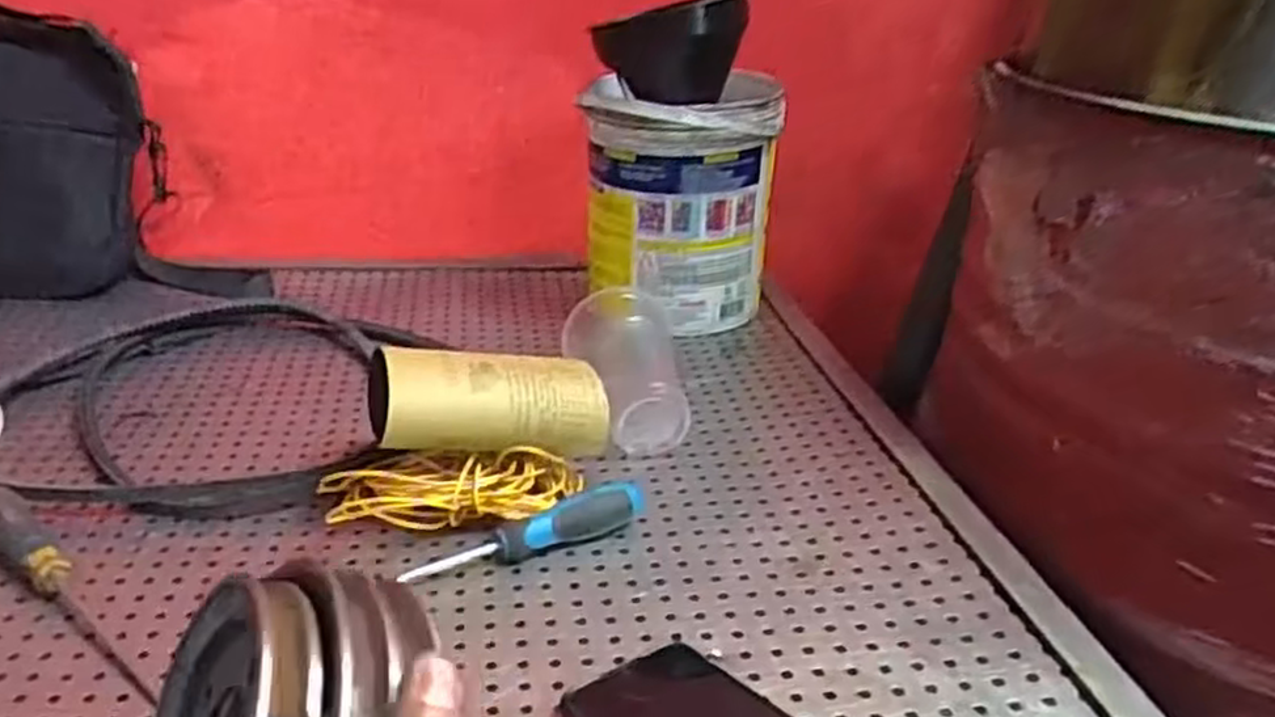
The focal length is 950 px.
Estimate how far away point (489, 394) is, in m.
0.57
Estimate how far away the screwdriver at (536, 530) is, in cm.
56.9
